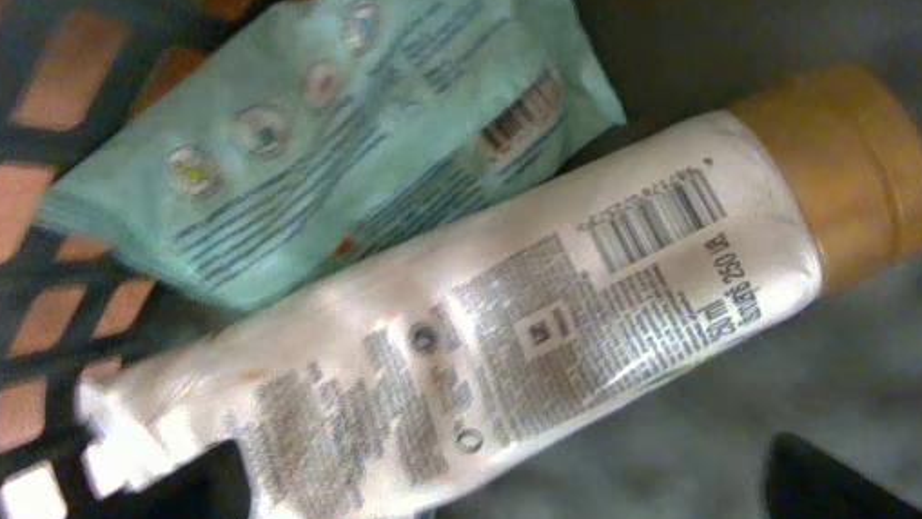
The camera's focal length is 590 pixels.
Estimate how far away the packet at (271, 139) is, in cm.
14.2
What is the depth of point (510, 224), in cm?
13.1
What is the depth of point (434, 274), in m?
0.130
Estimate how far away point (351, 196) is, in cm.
14.7
